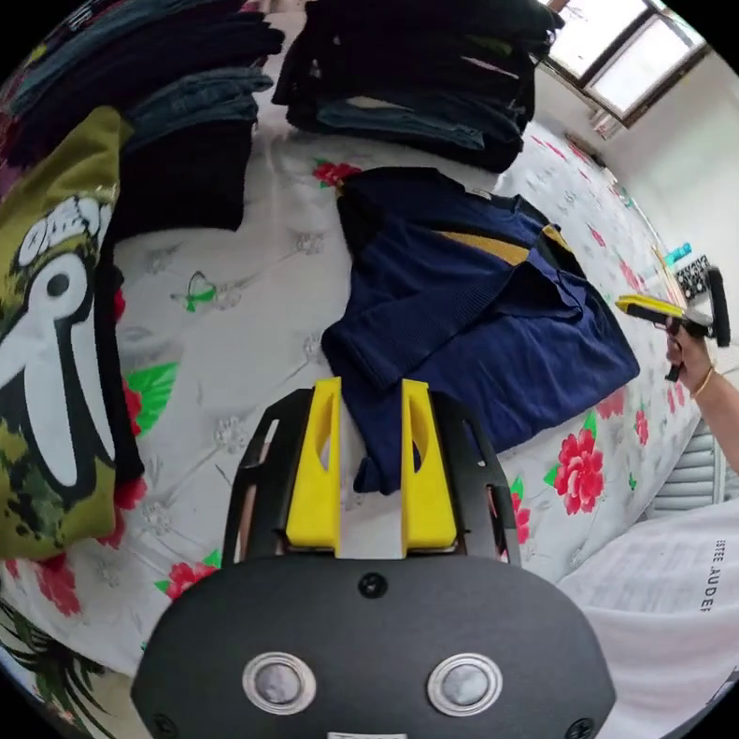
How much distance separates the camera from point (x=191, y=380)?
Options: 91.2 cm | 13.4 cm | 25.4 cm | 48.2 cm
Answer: 25.4 cm
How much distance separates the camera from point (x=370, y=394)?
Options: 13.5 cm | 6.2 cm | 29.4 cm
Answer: 29.4 cm
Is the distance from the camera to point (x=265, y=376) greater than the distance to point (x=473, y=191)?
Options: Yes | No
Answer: No
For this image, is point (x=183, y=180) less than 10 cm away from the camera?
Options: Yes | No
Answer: No
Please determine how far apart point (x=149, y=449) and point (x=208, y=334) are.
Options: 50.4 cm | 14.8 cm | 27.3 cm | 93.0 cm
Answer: 14.8 cm
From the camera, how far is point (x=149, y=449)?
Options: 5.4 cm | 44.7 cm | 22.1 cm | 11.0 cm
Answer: 22.1 cm
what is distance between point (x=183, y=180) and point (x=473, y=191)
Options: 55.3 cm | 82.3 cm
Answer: 55.3 cm
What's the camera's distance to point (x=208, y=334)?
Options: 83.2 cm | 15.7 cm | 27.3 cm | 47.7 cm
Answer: 27.3 cm
